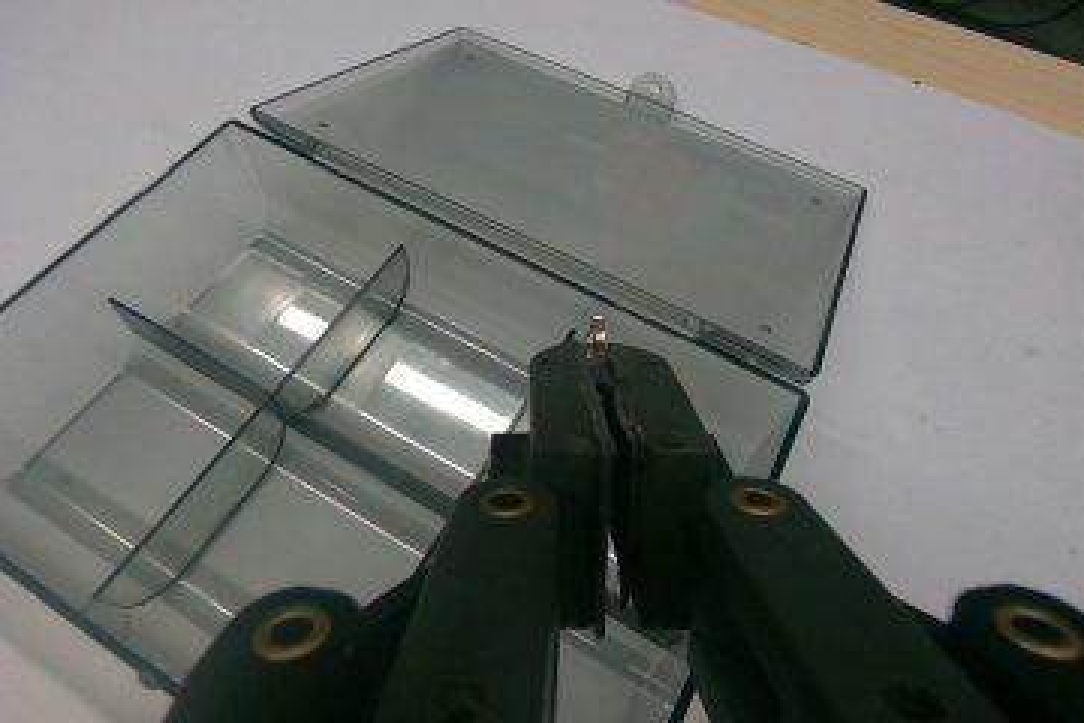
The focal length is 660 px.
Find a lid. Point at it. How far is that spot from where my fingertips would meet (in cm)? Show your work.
Where the fingertips would meet: at (589, 399), depth ~ 11.2 cm
Lid: at (691, 224), depth ~ 23.9 cm
Ahead = object depth - fingertip depth = 23.9 - 11.2 = 12.7 cm
Right of the fingertips ~ 4.7 cm
Down from the fingertips ~ -5.6 cm
Straight-line distance = sqrt(ahead**2 + right**2 + down**2) = sqrt(12.7**2 + 4.7**2 + (-5.6)**2) = 14.7 cm
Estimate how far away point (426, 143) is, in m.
0.25
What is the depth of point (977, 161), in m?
0.27
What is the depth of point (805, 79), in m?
0.29
